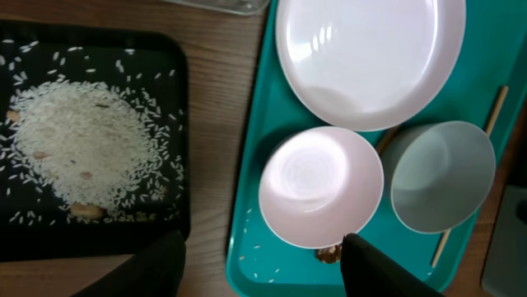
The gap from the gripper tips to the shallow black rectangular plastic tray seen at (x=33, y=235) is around 0.270 meters.
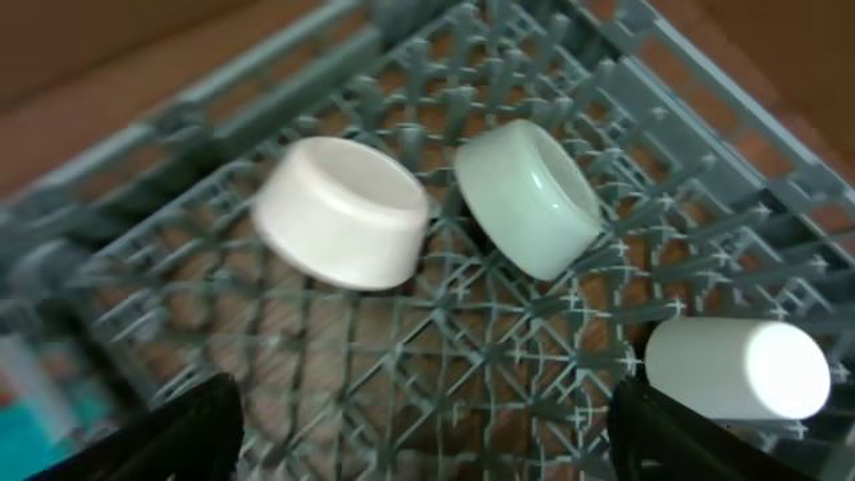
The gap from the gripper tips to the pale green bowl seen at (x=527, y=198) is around 0.187 meters.
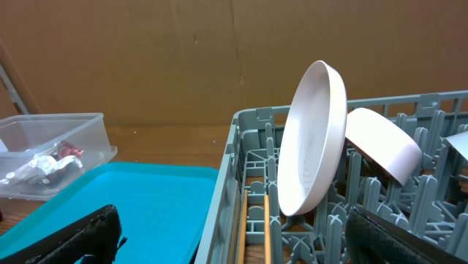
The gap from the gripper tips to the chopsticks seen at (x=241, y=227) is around 0.222 meters.
